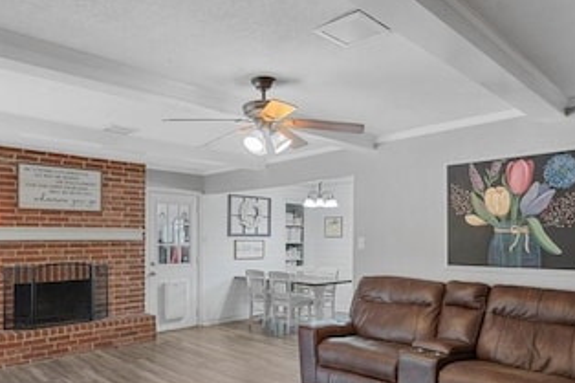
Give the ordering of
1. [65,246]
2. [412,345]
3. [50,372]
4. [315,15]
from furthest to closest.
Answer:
[65,246]
[50,372]
[412,345]
[315,15]

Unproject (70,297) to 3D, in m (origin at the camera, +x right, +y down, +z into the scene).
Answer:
(-2.51, 1.25, 5.47)

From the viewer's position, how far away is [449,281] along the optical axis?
407 cm

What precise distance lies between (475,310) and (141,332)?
3973 millimetres

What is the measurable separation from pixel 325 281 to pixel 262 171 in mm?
1750

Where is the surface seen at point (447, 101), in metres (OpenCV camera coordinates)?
(1.21, -0.65, 3.67)

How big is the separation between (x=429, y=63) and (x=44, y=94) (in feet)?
8.71

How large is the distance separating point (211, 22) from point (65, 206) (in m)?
3.99

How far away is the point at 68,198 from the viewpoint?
5550 millimetres

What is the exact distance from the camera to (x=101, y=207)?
19.1 ft

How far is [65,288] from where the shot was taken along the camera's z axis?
5447 millimetres

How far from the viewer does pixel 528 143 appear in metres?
3.75

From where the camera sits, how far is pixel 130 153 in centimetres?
538

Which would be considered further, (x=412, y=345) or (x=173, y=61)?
(x=412, y=345)

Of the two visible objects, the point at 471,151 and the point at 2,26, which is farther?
the point at 471,151

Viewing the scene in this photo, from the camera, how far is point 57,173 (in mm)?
5478

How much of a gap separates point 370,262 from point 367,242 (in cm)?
21

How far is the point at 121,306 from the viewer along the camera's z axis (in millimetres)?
5918

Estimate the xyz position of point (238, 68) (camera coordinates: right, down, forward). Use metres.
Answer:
(-0.29, -0.71, 2.93)

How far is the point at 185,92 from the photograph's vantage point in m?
3.21

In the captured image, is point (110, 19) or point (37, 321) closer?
point (110, 19)

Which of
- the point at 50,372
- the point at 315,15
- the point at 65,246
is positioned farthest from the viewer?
the point at 65,246

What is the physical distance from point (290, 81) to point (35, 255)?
3787 millimetres
